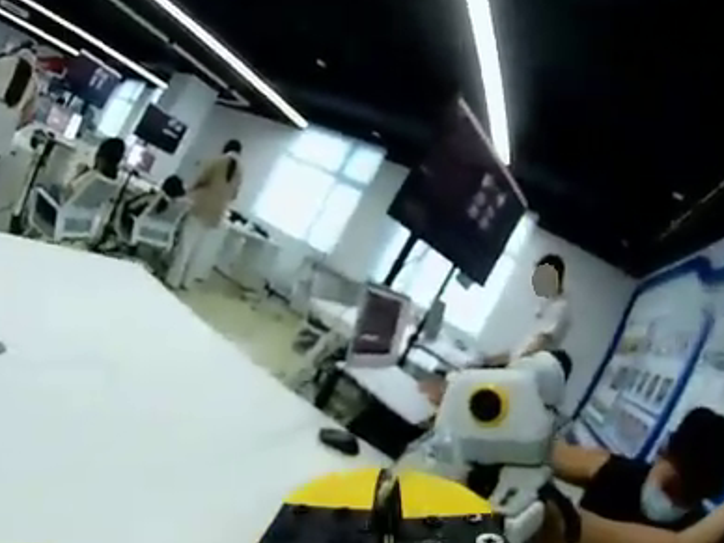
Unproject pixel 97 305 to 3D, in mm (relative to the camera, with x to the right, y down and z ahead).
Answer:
(-651, 75, 810)

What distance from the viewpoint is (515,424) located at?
0.698ft

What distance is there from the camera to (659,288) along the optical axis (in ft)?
9.78

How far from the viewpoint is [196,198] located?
3456 mm

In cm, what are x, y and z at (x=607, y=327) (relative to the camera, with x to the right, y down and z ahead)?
(271.1, 60.7, 374.3)

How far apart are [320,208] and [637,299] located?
13.287ft

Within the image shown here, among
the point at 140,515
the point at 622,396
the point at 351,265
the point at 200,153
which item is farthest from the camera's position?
the point at 200,153

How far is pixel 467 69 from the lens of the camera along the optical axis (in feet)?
9.38

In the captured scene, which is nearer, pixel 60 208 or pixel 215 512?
pixel 215 512

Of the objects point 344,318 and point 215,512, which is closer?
point 215,512

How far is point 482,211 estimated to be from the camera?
1.12 m

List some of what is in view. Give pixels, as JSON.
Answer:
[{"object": "white table", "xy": [55, 431]}]

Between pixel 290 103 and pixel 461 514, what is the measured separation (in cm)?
541.7

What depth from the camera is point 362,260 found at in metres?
4.87

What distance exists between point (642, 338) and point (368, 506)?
3.76 meters

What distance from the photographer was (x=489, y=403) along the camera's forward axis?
8.77 inches

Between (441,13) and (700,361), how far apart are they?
9.369 ft

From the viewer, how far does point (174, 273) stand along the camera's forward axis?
3.54 meters
